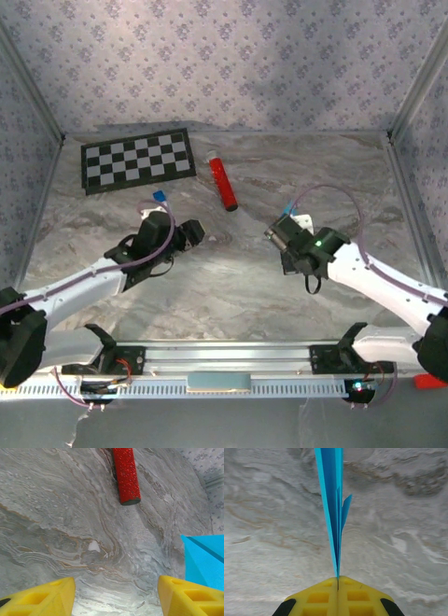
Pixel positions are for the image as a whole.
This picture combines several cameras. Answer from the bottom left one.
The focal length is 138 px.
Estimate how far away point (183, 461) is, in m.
0.53
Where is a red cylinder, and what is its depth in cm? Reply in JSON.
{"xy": [126, 474], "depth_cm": 25.2}
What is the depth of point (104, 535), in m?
0.24
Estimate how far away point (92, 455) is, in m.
0.25
